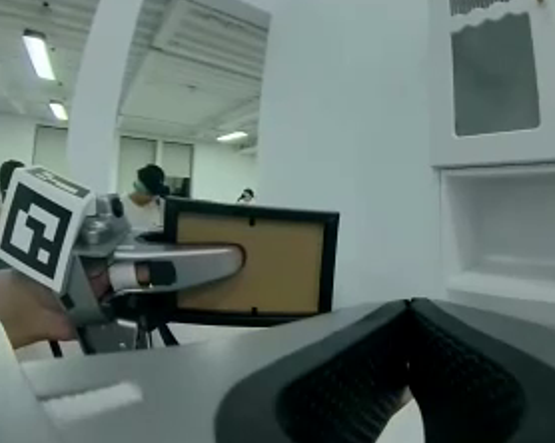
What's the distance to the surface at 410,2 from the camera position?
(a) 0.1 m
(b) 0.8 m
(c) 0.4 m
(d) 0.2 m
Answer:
b
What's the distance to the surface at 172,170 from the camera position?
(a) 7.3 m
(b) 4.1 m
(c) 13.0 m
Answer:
a
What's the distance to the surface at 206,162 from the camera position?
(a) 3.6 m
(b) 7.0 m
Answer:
b
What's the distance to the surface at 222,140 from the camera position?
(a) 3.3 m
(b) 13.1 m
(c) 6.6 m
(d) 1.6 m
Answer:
c
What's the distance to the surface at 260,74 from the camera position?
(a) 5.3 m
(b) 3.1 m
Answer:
b
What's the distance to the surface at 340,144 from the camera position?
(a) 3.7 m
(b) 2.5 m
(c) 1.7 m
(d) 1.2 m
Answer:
d
